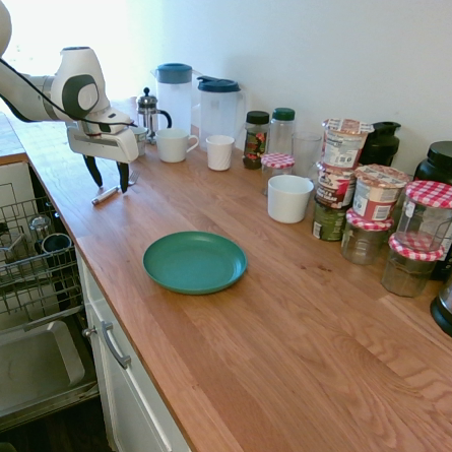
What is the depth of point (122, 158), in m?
0.933
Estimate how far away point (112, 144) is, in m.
0.927
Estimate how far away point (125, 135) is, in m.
0.899
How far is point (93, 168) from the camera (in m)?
1.026
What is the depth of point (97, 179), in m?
1.048
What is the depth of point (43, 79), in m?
0.786
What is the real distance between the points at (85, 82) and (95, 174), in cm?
28.5
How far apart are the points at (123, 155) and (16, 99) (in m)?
0.251
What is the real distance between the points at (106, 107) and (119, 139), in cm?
8.3
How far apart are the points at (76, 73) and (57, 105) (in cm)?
8.0
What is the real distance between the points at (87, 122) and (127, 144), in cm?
10.1
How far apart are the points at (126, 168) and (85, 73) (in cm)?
24.1
